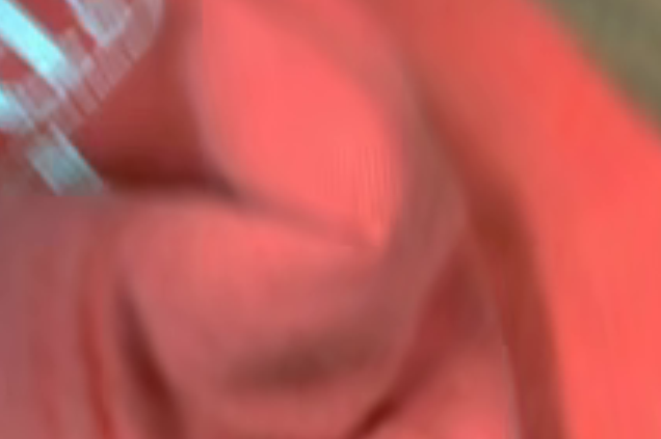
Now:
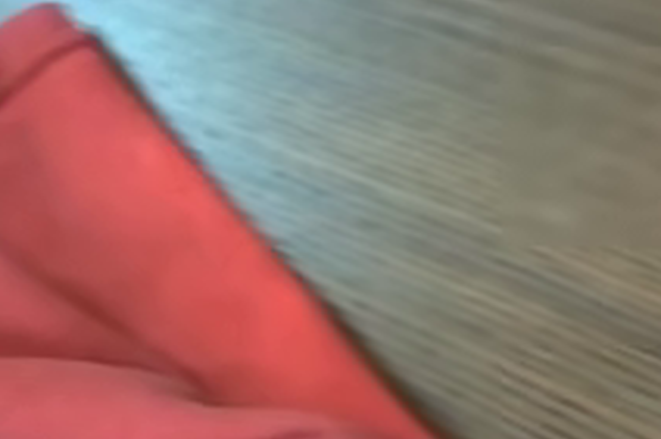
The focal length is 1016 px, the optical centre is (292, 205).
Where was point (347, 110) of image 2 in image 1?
out of view
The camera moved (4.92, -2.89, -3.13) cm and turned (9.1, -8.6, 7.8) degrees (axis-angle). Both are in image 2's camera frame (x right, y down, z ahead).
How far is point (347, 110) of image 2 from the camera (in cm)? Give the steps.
Match in image 1: out of view, so can't triangulate
Estimated depth: about 23.0 cm
